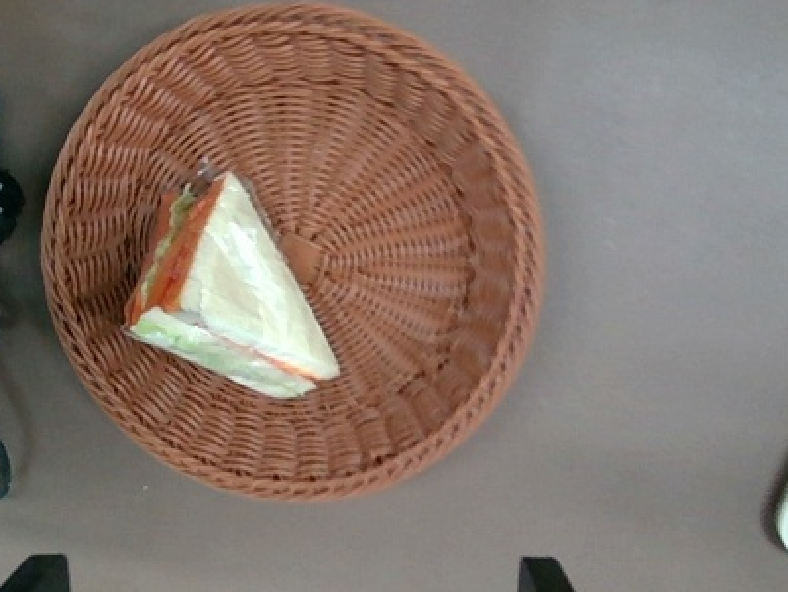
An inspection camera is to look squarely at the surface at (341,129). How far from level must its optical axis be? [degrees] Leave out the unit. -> 83
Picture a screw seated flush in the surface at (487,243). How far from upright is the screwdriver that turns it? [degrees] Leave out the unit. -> 62
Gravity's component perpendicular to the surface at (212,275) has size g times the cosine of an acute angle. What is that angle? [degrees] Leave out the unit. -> 72
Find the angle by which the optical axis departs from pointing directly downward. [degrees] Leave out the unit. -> 13
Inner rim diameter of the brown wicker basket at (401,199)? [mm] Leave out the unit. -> 273
